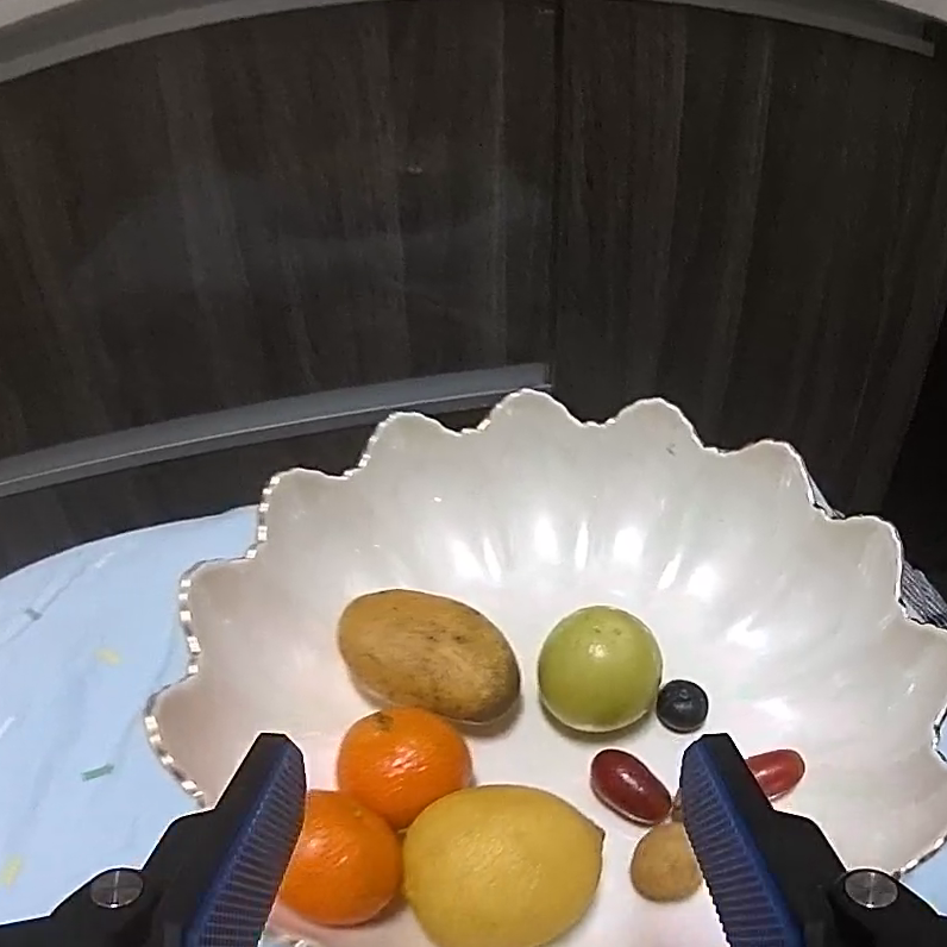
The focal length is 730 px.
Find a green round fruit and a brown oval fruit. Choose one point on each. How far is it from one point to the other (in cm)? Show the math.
Green round fruit: pixel (596, 671), depth ≈ 25.8 cm
Brown oval fruit: pixel (629, 789), depth ≈ 24.3 cm
Difference across the image ≈ 4.1 cm
Depth difference = 25.8 - 24.3 = 1.5 cm
Distance = √(difference across the image² + depth difference²) = √(4.1² + 1.5²) = 4.4 cm
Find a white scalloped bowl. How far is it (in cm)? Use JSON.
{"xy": [537, 515], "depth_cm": 34.1}
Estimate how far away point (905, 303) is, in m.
0.627
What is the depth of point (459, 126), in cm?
44.9
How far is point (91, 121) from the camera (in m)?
0.375
